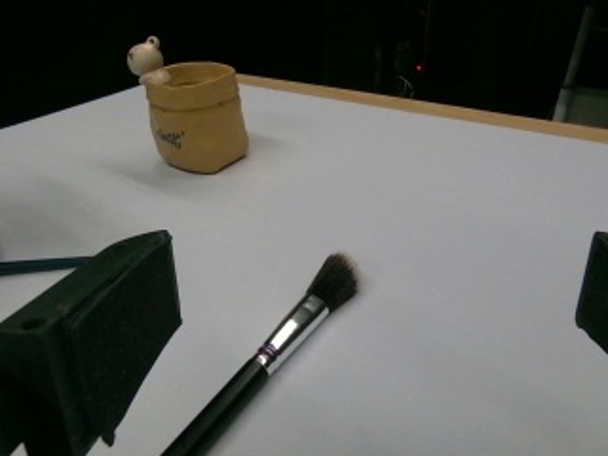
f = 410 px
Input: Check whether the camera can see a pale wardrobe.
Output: Nope
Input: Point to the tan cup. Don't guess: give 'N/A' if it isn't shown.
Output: (196, 118)
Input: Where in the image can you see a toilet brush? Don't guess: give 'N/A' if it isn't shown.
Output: N/A
